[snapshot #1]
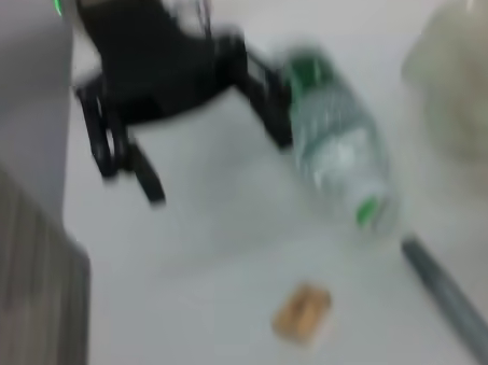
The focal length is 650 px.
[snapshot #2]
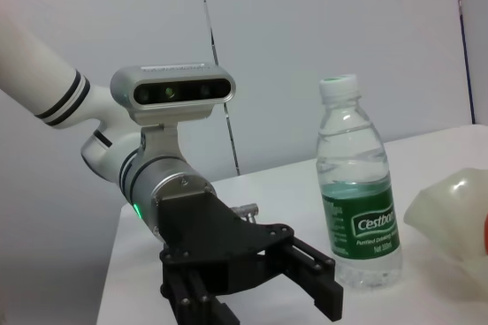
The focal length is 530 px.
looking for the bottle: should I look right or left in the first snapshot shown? Right.
